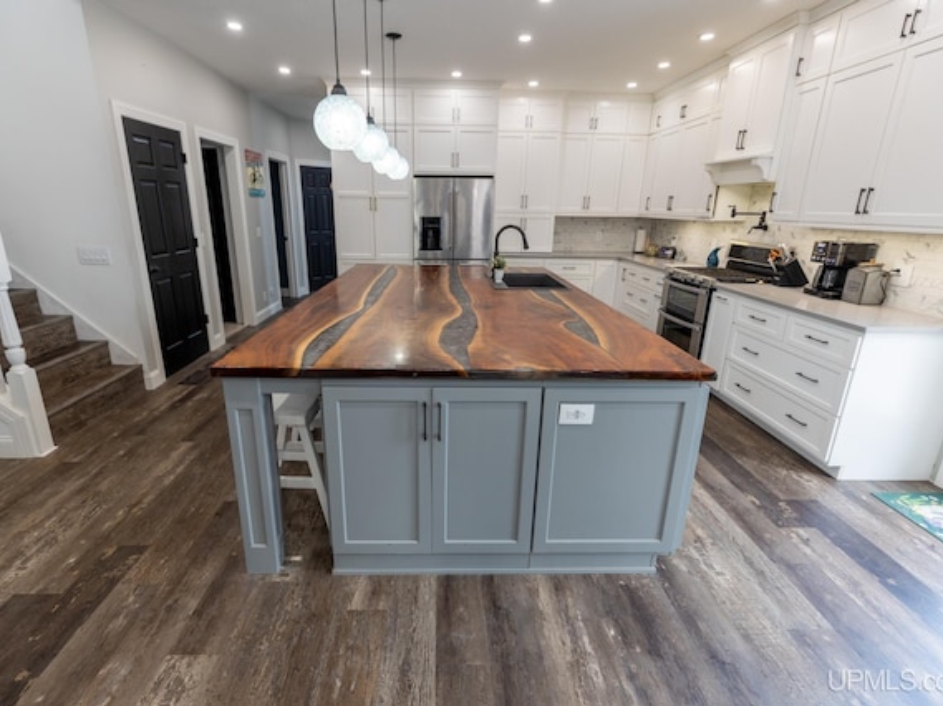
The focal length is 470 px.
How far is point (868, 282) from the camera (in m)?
2.90
